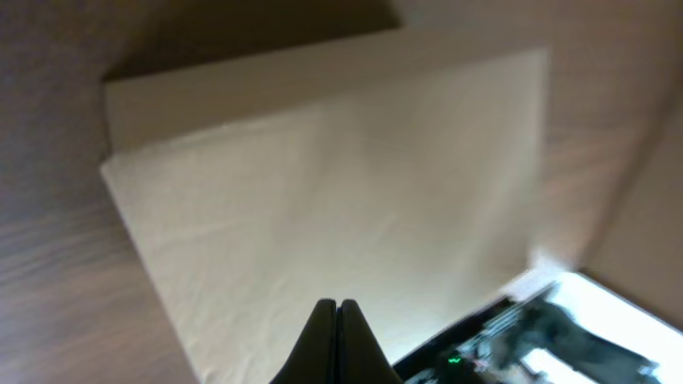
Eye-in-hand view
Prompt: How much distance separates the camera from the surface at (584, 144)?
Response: Roughly 491 millimetres from the viewpoint.

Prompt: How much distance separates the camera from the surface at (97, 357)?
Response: Roughly 229 millimetres from the viewpoint.

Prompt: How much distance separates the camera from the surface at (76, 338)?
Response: Roughly 215 millimetres from the viewpoint.

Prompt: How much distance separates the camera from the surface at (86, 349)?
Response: Roughly 222 millimetres from the viewpoint.

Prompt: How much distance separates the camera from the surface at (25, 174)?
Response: Roughly 164 millimetres from the viewpoint.

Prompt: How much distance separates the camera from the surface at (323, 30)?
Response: Roughly 211 millimetres from the viewpoint.

